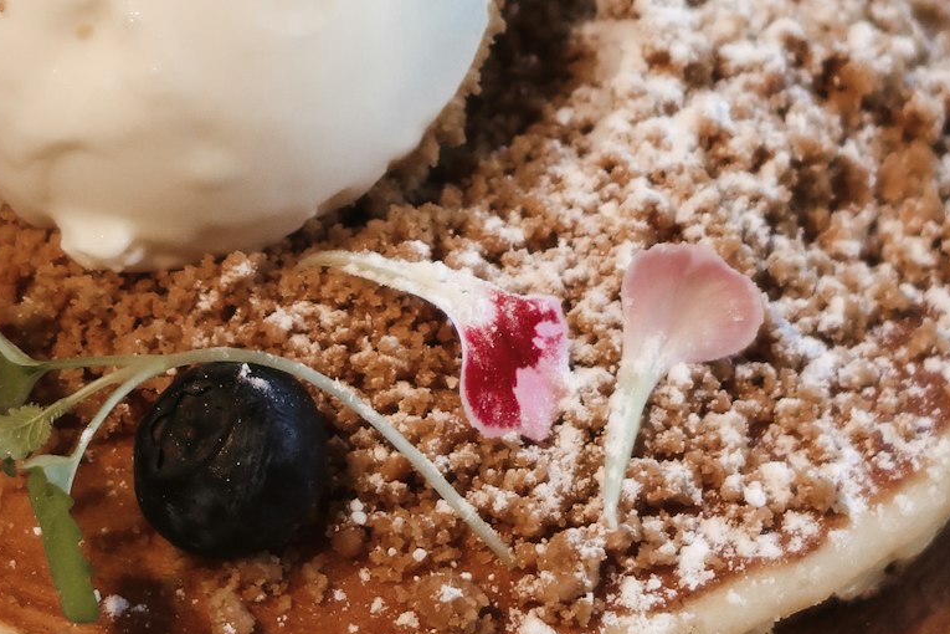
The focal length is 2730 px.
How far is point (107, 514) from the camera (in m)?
0.19
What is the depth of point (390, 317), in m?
0.19
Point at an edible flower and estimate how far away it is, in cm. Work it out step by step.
Location: (669, 336)
Endpoints: (602, 522), (710, 250)
Size in the image = √((710 - 602)² + (522 - 250)²) = 293 px
Physical size ≈ 2.1 cm
Depth = focal length × physical size / size in the image = 2730 × 2.1 / 293 = 19.6 cm
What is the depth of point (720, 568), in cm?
18.6
